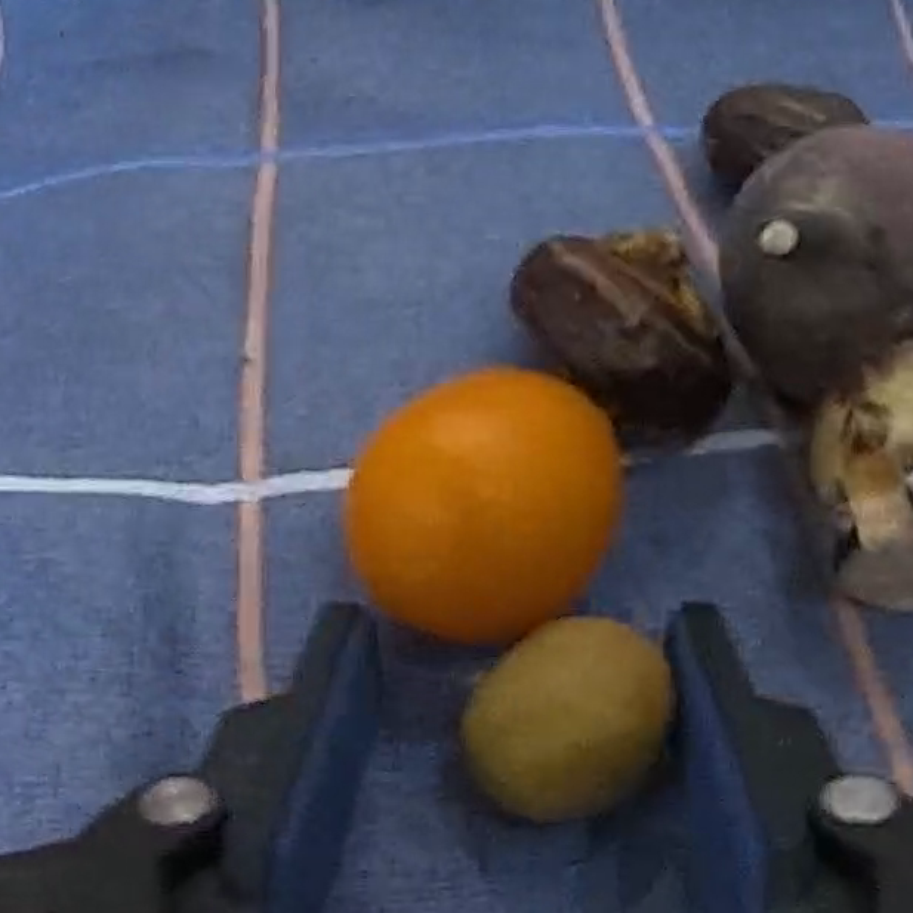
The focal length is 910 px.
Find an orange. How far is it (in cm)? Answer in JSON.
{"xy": [483, 500], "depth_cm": 11.1}
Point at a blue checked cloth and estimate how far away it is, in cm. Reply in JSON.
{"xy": [277, 73], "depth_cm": 21.5}
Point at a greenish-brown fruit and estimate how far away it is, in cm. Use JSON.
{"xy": [564, 728], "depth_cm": 10.0}
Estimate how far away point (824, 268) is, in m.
0.128
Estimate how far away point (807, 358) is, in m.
0.137
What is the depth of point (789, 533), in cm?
14.0
